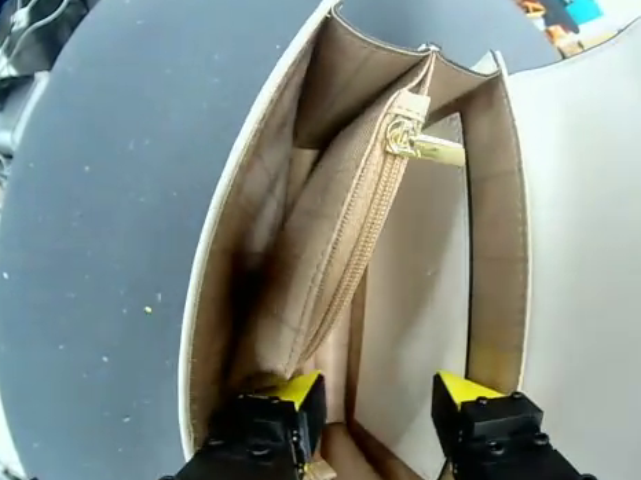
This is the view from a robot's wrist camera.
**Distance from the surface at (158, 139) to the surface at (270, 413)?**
6.2 inches

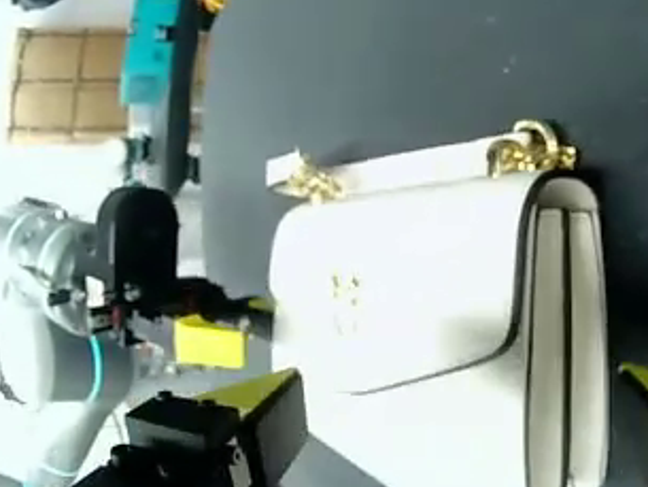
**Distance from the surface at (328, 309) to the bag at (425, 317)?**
3.1 inches

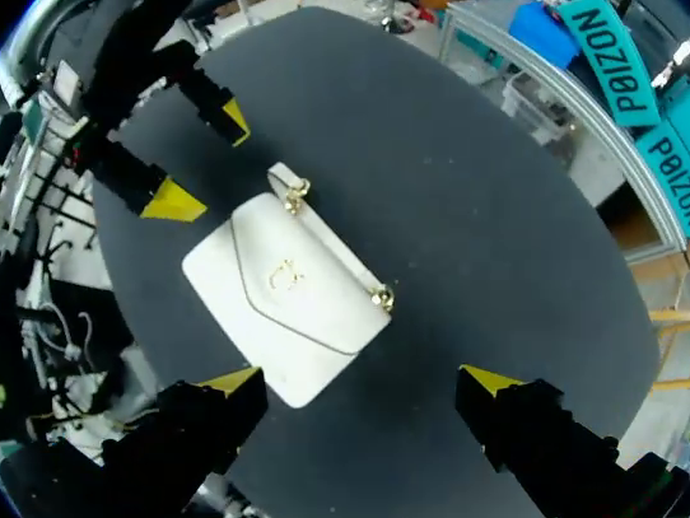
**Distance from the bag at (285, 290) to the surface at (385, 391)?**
6.1 inches

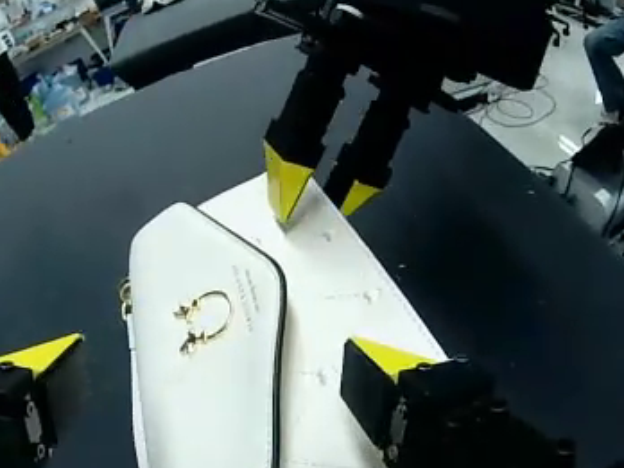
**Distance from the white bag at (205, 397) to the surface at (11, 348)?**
8.9 inches

